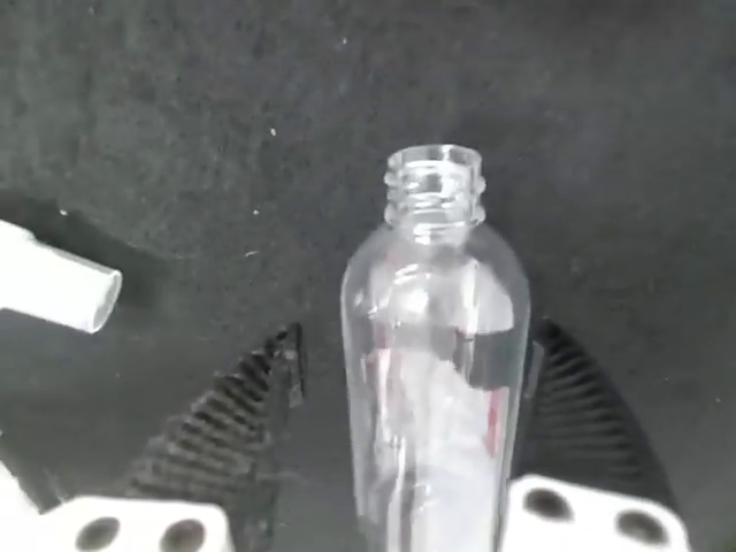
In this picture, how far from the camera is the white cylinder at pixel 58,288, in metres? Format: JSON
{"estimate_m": 0.141}
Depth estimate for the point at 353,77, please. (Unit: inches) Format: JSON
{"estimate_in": 4.6}
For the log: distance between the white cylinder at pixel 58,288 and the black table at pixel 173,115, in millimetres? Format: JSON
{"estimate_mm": 58}
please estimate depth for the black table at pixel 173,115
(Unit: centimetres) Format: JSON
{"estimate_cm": 12.5}
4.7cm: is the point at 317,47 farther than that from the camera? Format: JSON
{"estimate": true}
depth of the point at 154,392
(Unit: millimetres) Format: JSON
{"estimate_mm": 165}
